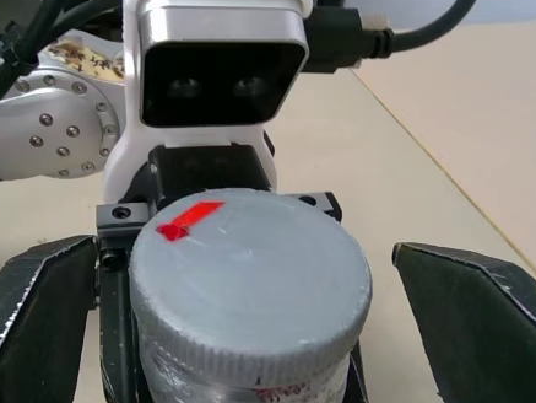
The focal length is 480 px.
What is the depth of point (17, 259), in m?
0.079
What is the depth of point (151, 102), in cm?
13.1
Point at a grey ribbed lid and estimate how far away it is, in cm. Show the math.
Pixel: (258, 299)
Opposite edges: (131, 288), (371, 288)
Size in pixels = 371 − 131 = 240 px
Real size ≈ 4.4 cm
Distance from the camera = focal length × real size / size in pixels = 480 × 4.4 / 240 = 8.8 cm
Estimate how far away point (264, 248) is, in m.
0.094
